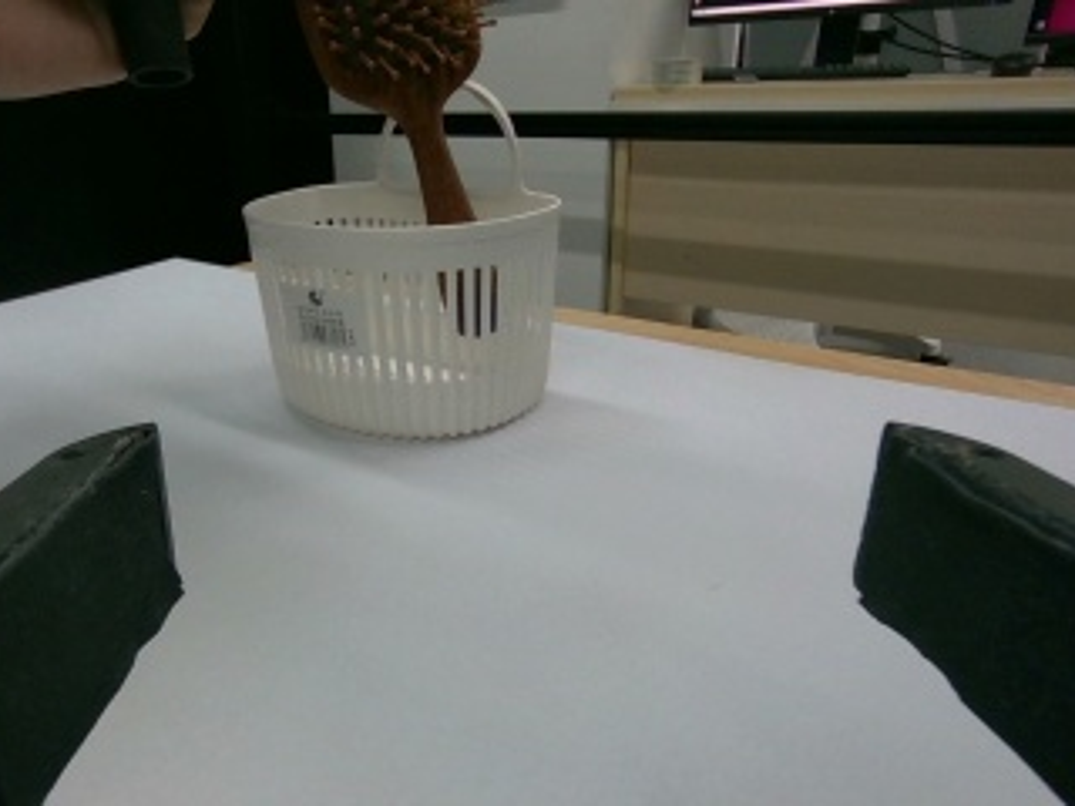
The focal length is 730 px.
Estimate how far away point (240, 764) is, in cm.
18.6
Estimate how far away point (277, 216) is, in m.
0.399
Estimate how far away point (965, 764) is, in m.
0.179
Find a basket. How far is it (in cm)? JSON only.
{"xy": [408, 307], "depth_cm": 31.4}
